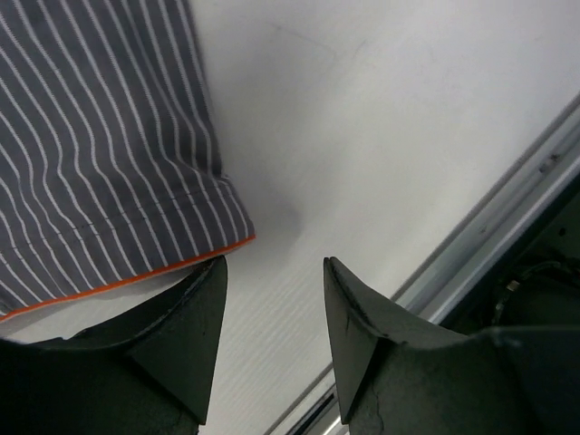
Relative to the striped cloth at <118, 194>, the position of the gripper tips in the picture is lower.
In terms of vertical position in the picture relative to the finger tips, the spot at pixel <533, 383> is further down.
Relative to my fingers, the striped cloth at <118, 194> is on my left.
